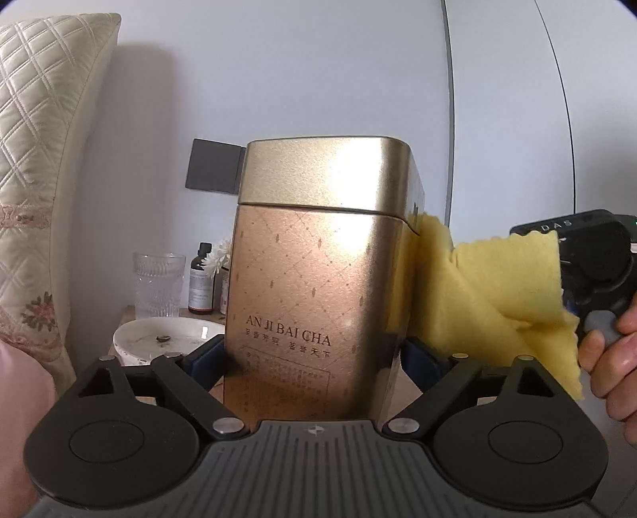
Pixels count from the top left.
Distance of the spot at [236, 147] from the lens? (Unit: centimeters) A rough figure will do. It's roughly 72 centimetres from the lens.
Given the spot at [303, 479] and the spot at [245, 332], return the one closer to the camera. The spot at [303, 479] sits closer.
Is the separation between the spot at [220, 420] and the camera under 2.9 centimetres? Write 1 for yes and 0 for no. 0
